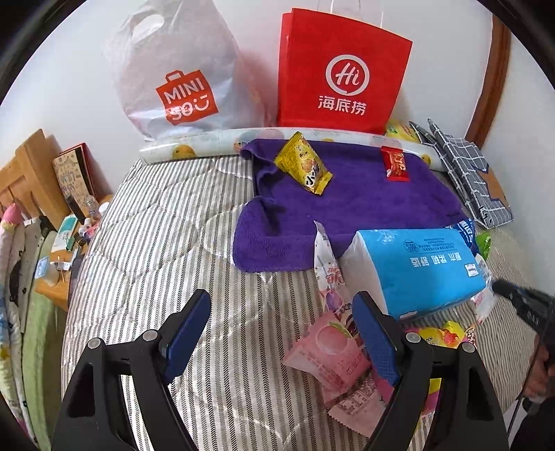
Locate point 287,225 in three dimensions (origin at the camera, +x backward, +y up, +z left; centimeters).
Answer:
(-24.7, 1.2, -0.7)

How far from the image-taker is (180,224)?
24.4 centimetres

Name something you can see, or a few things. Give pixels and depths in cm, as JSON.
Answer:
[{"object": "pink packet", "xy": [326, 350], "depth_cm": 13.5}, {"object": "yellow packet", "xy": [304, 165], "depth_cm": 27.5}, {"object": "red packet", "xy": [395, 164], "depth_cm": 33.4}, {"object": "blue tissue pack", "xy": [420, 267], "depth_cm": 15.5}, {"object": "striped bed", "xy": [167, 243], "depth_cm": 22.4}]

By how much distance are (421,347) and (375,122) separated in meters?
0.43

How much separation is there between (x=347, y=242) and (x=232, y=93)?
28.2 centimetres

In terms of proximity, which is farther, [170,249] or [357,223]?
[357,223]

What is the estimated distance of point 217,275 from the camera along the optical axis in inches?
8.05

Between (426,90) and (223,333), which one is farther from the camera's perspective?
(426,90)

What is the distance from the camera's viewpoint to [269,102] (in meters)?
0.42

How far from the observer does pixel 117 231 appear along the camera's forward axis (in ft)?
0.74

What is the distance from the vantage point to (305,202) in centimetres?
27.5

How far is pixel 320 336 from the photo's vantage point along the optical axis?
0.14 meters

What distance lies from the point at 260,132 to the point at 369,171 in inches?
7.84

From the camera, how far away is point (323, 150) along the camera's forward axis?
13.24 inches

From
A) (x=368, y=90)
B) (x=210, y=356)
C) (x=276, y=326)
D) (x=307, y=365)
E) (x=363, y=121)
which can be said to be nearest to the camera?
(x=307, y=365)

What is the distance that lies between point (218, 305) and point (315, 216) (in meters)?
0.15

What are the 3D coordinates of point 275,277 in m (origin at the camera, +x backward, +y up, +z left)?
(-0.210, -0.040, 0.006)

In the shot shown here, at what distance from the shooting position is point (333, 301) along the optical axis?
0.522 feet
